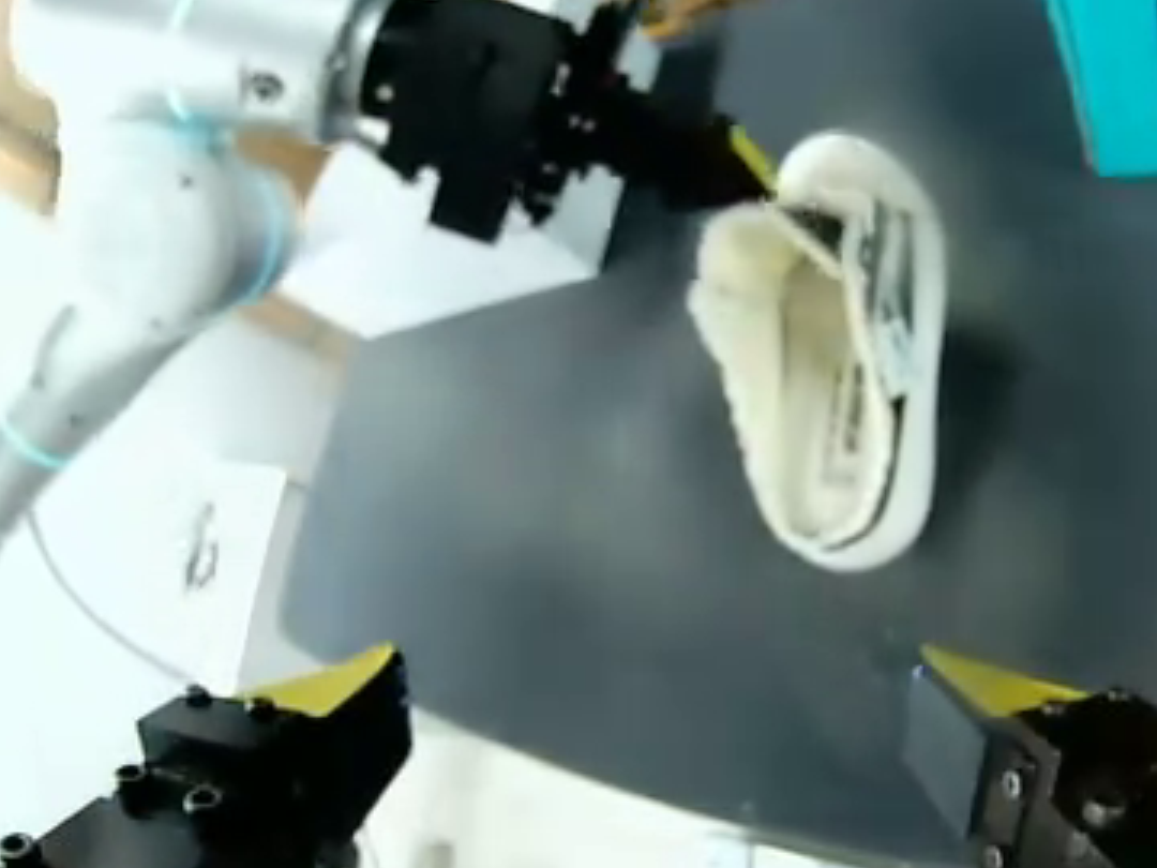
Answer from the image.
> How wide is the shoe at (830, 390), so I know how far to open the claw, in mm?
Around 117 mm.
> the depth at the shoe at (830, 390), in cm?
Around 34.2 cm.
